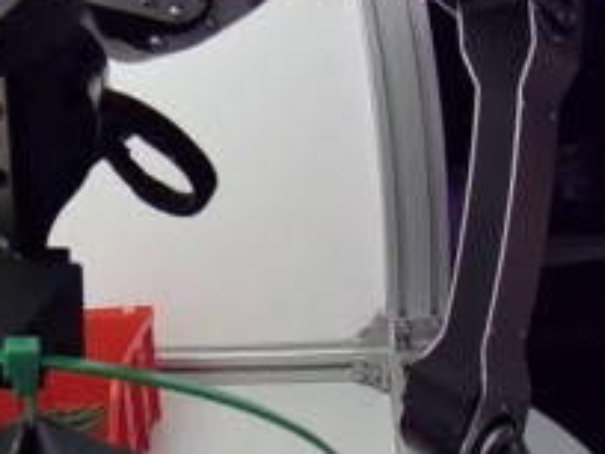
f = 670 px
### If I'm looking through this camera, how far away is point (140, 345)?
It's 25.8 inches away.

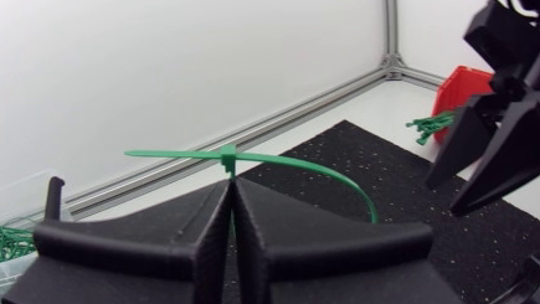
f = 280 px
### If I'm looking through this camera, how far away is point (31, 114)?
It's 15.1 inches away.

